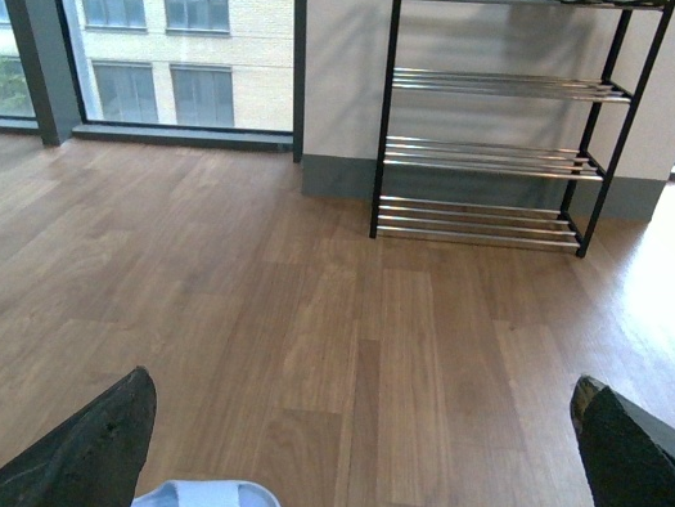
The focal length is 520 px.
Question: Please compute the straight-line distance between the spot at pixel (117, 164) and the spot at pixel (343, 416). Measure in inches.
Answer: 52.6 in.

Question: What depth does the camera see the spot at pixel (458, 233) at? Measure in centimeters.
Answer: 128.6 cm.

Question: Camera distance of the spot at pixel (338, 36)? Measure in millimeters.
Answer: 1204 mm.

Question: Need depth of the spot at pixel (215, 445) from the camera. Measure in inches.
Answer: 27.6 in.

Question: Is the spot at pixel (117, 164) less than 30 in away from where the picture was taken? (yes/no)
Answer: No.

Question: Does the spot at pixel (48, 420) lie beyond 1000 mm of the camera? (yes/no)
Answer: No.

